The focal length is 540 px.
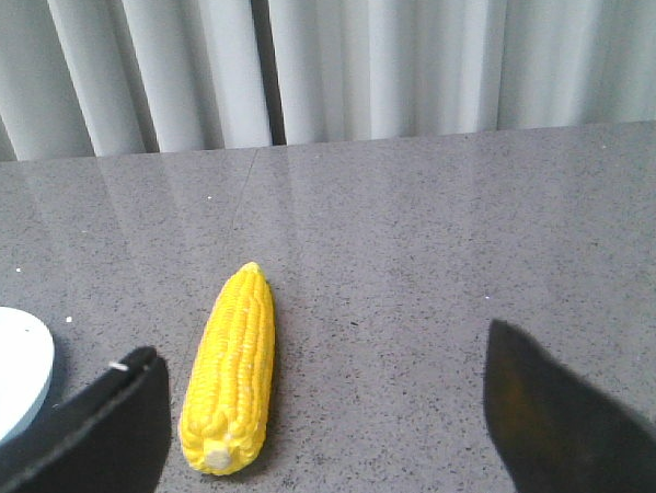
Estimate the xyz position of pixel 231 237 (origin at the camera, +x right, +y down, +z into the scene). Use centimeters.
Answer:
(-9.5, -0.9, 53.2)

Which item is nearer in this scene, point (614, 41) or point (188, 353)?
point (188, 353)

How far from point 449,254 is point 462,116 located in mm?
289

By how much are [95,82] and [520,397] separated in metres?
0.710

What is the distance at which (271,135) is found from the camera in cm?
73.2

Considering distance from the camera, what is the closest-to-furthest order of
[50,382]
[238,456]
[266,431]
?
[238,456] < [266,431] < [50,382]

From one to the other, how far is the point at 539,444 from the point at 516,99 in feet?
2.232

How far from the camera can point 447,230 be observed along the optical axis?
51.1 centimetres

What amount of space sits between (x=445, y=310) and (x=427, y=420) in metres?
0.104

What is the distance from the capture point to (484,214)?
530 mm

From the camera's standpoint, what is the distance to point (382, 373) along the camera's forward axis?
0.368 metres

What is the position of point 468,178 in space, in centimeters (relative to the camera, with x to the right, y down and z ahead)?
(15.5, -7.6, 59.8)

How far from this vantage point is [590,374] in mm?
355

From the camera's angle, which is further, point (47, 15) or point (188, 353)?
point (47, 15)

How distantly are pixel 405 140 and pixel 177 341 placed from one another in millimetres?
416

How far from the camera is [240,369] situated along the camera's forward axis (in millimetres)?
315

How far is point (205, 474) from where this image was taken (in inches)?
12.40

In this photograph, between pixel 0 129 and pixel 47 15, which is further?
pixel 0 129

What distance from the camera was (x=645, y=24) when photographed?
639 millimetres

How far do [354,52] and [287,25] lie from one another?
8.8 cm

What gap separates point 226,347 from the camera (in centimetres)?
32.8

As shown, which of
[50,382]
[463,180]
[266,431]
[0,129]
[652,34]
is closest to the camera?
[266,431]

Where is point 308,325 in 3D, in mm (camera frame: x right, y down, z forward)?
(-15, 61, 414)
